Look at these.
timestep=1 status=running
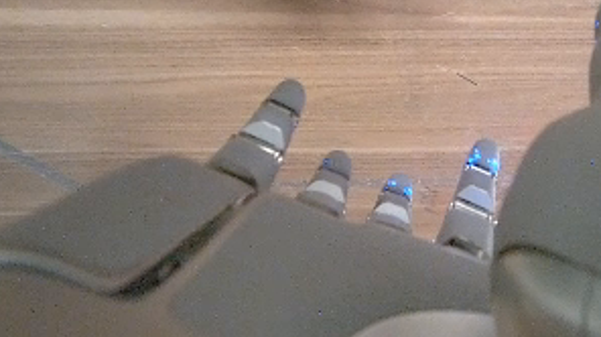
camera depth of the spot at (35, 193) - 0.567 meters
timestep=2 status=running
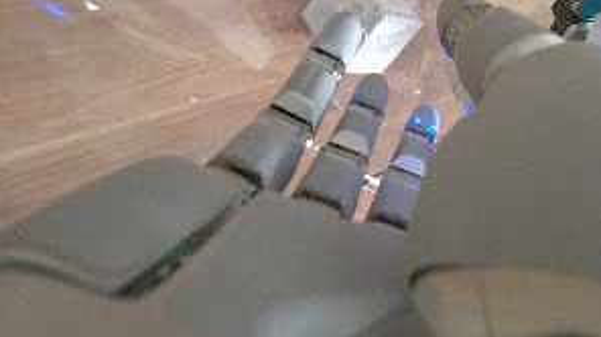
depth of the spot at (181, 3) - 0.269 meters
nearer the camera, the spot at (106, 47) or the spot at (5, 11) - The spot at (5, 11)
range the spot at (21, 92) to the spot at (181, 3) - 0.086 meters
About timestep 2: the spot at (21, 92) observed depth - 0.272 meters
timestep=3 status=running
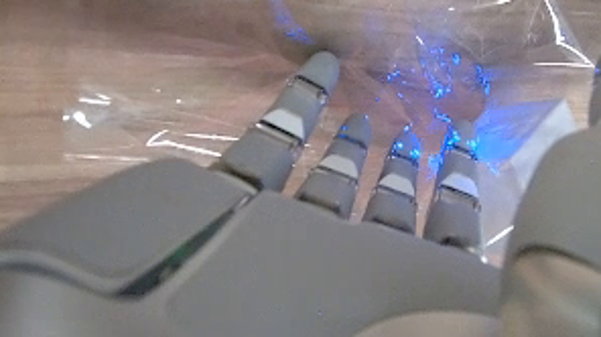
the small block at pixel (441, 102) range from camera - 0.178 meters
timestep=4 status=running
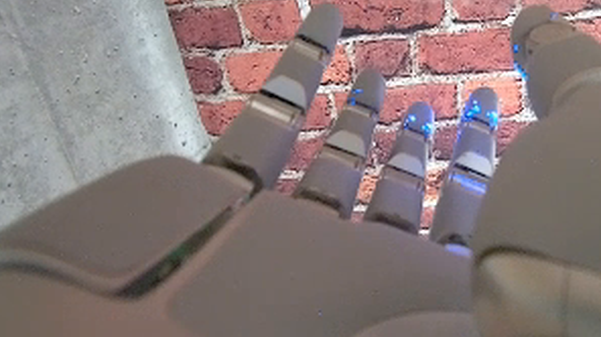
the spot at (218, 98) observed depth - 0.761 meters
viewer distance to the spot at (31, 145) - 0.622 meters
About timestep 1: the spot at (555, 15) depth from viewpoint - 0.214 meters
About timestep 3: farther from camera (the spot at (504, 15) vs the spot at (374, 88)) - The spot at (374, 88)
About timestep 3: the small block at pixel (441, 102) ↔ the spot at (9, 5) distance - 0.142 meters
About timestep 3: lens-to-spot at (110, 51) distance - 0.173 meters
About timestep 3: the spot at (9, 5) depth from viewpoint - 0.157 meters
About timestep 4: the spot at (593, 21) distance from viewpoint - 0.500 meters
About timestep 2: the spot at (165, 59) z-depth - 0.302 meters
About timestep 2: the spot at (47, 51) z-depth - 0.258 meters
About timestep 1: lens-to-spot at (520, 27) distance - 0.228 meters
